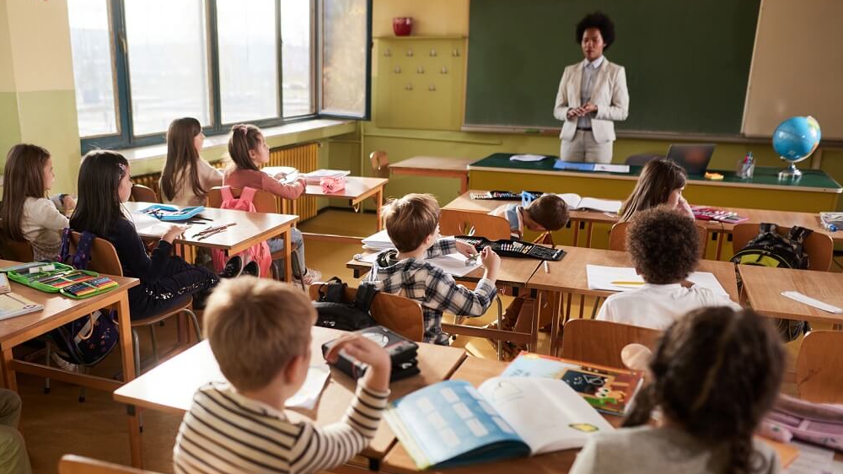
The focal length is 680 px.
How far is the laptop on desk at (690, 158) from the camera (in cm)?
428.9
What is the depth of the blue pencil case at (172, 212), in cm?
357.4
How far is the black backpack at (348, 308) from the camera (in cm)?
201.8
